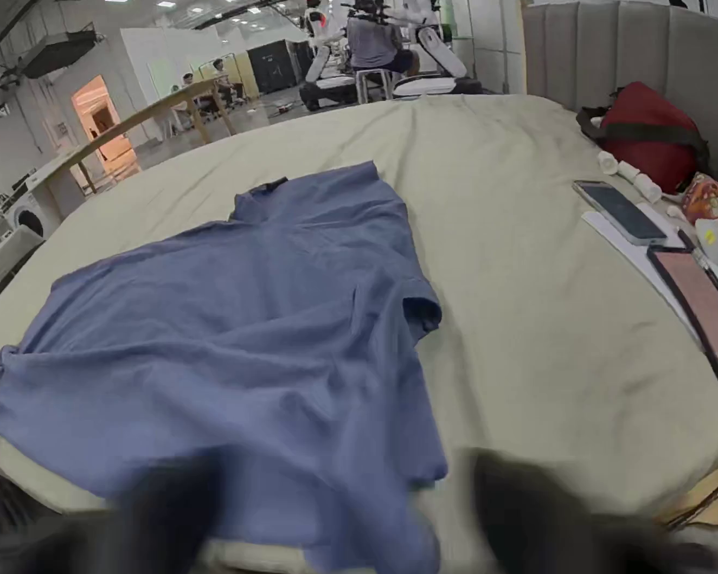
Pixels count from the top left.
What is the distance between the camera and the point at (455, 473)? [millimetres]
141 millimetres.
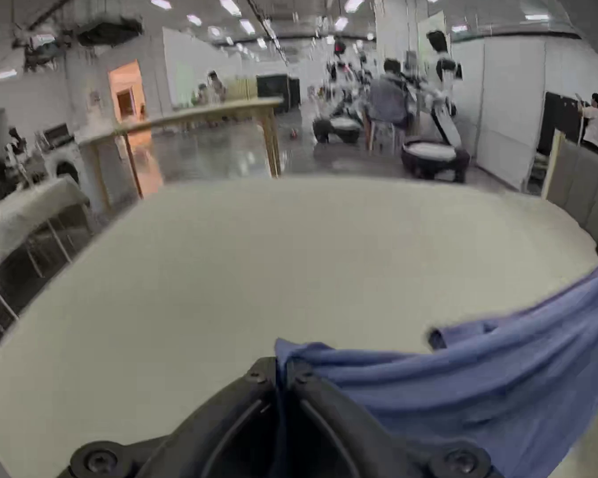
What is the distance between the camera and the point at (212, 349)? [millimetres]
355 millimetres.
